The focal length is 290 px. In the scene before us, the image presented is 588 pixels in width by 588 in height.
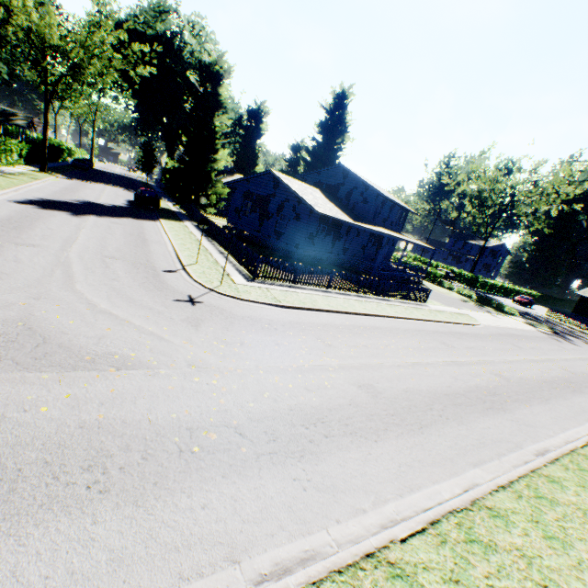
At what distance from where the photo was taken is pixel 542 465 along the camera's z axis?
7.12 meters

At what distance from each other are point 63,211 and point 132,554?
66.4 feet

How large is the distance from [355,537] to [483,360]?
1277cm

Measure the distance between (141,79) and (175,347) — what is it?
6115 centimetres

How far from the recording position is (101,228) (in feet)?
54.3

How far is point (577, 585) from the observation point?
4.43m

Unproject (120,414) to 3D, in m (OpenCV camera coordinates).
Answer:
(-2.98, 2.08, 5.06)

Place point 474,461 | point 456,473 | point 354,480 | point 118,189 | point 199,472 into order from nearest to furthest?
point 199,472 → point 354,480 → point 456,473 → point 474,461 → point 118,189

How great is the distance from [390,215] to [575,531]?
3312 cm

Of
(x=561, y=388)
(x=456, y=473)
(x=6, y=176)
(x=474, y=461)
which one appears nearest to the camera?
(x=456, y=473)

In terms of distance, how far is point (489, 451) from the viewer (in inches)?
284

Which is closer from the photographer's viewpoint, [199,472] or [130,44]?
[199,472]

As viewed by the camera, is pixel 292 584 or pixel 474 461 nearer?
pixel 292 584

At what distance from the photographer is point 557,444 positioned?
28.1ft

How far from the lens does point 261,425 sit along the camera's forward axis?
5785 millimetres

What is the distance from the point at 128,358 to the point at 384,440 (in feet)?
19.5

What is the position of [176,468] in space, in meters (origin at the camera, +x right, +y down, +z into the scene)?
(-1.77, 2.64, 4.45)

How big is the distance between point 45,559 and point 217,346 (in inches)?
205

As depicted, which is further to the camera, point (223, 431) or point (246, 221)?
point (246, 221)

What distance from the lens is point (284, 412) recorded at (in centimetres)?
637

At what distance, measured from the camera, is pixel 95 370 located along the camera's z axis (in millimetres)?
5871

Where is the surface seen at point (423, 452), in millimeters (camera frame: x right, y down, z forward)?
(2838, 3485, 6465)

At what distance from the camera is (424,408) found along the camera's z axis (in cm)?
824
